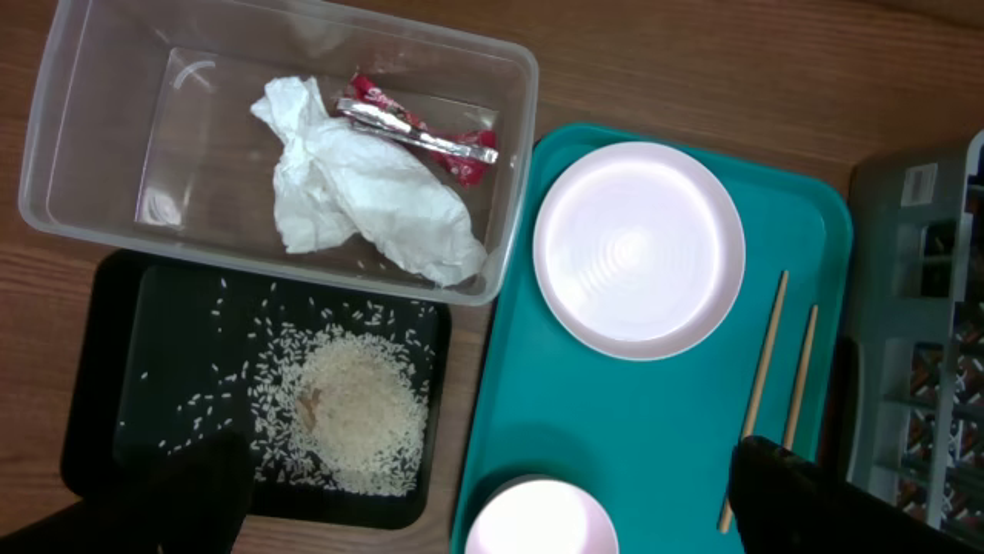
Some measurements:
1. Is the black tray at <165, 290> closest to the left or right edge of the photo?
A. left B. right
A. left
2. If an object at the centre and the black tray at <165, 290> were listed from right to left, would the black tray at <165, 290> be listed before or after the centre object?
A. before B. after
B. after
